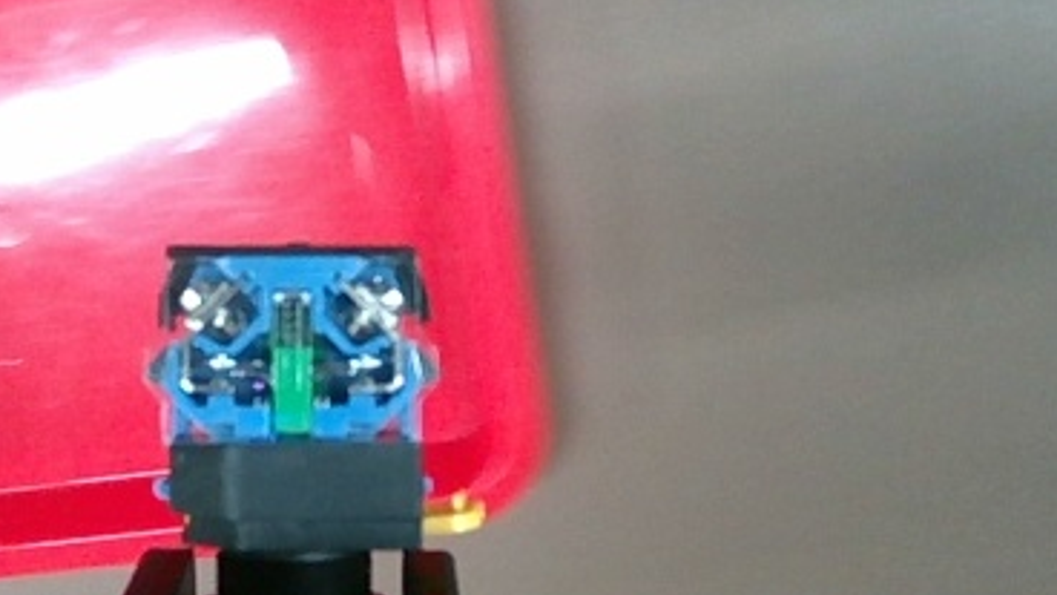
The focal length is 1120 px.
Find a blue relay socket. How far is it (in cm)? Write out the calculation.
Position in the image: (294, 346)
Endpoints: (168, 346), (426, 346)
Apparent span = 426 - 168 = 258 px
Real span: about 3.2 cm
Distance = focal length * real span / apparent span = 1120 * 3.2 / 258 = 13.9 cm
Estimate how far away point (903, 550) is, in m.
0.423
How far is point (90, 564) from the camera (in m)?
0.429
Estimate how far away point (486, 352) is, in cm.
40.6
